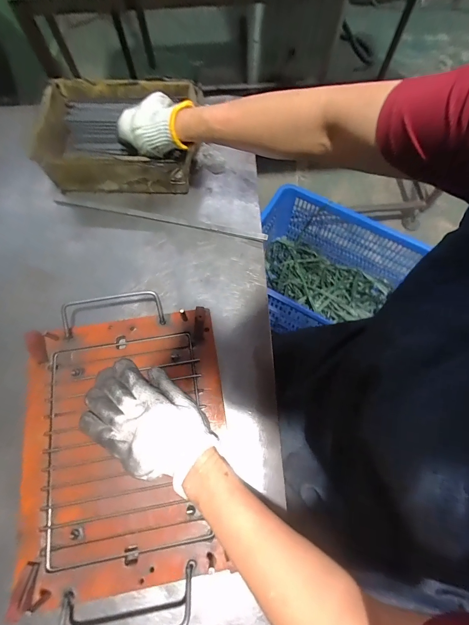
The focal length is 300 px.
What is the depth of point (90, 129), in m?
0.46
